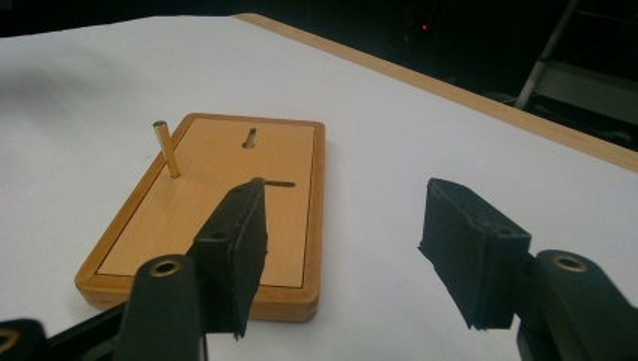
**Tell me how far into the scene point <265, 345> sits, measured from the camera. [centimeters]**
Measured from the camera, point <265, 345> is 16.2 cm away.

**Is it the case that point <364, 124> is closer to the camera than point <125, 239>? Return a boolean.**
False

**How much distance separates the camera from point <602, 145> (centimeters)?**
Point <602, 145> is at a depth of 34.6 cm.

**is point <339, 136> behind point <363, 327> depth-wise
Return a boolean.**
True

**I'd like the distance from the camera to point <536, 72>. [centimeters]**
The image puts point <536, 72> at a depth of 137.7 cm.

